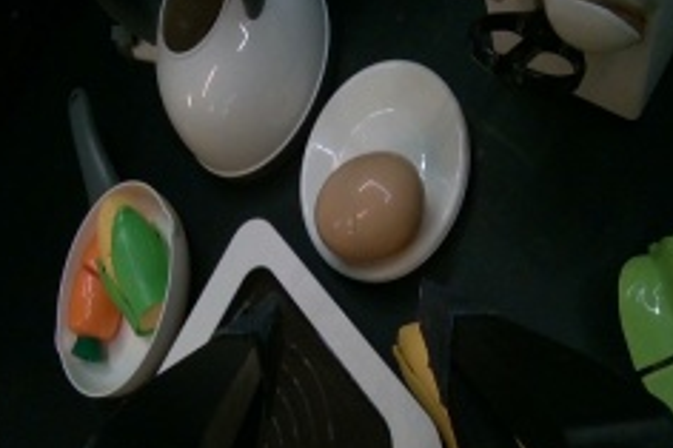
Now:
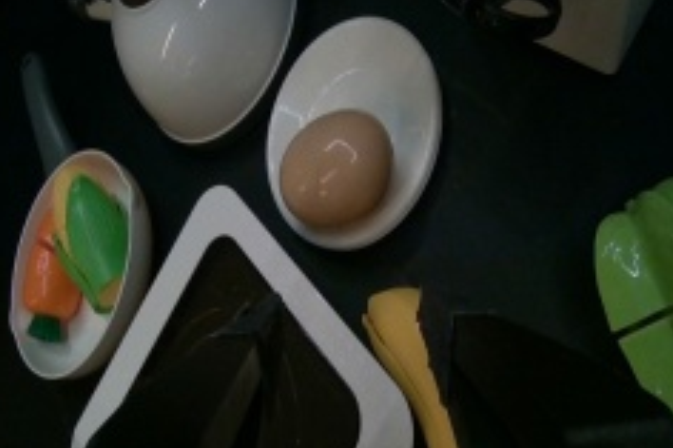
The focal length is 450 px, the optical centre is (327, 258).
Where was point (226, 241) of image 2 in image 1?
[263, 272]
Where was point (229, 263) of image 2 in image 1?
[266, 293]
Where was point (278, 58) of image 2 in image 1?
[312, 96]
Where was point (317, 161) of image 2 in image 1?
[351, 199]
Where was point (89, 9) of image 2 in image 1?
[135, 52]
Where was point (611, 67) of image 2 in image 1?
[634, 113]
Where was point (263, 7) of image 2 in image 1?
[299, 51]
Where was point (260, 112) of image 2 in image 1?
[295, 148]
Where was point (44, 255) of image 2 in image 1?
[88, 279]
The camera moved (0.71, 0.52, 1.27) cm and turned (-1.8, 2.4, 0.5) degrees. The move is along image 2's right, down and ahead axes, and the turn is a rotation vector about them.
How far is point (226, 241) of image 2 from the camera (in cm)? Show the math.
Same point in image 1: (263, 272)
Lens distortion: small
Without the rotation = (263, 272) rotated by (1.8, -2.4, -0.5) degrees = (244, 259)
Disparity in x = 244 - 226 = 18 px
Pixels from centre = 244 - 327 = -83 px
Depth = (focal length * move right - pixels from centre * move ahead) / disparity = (450 * 0.71 - (-83) * 1.27) / 18 = (319.5 - (-105.41)) / 18 = 424.91 / 18 = 23.6 cm
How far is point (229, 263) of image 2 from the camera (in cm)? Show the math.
Same point in image 1: (266, 293)
Lens distortion: small, but non-square pixels can throw off triangulation
Depth by eye: about 23.2 cm
